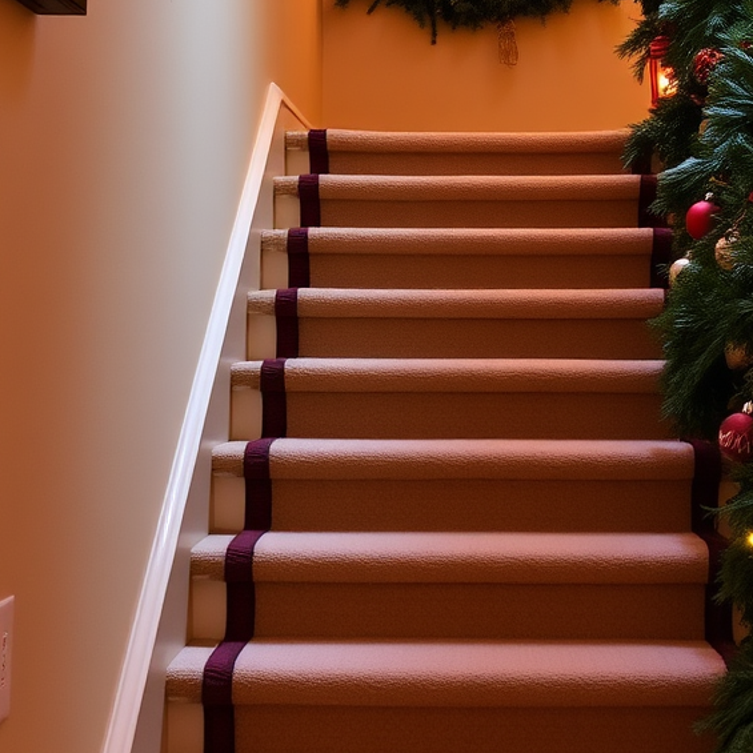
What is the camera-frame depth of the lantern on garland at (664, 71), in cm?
337.5
